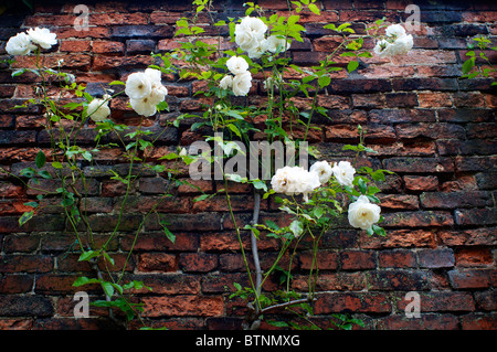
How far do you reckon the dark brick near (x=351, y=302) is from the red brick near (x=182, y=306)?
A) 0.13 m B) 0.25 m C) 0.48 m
C) 0.48 m

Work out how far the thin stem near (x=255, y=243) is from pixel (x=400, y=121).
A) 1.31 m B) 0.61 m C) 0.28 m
B) 0.61 m

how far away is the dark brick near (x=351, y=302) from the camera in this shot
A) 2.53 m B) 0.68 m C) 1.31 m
C) 1.31 m

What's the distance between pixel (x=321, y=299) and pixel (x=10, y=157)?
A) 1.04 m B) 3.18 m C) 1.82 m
A) 1.04 m

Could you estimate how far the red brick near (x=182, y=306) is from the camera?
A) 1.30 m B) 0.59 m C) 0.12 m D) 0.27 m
A) 1.30 m

